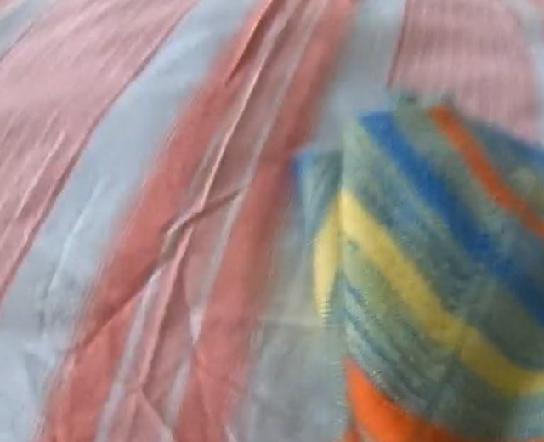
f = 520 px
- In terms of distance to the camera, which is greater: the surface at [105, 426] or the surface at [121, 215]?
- The surface at [121, 215], it's more distant.
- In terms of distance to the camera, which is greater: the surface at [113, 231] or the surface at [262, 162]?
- The surface at [262, 162], it's more distant.
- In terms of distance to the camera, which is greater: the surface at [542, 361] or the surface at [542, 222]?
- The surface at [542, 222], it's more distant.
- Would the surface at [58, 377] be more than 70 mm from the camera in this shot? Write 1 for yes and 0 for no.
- 1
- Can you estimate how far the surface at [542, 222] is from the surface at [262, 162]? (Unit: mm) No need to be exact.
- My estimate is 96 mm.
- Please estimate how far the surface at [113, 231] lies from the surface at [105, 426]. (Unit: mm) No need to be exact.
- The distance is about 59 mm.
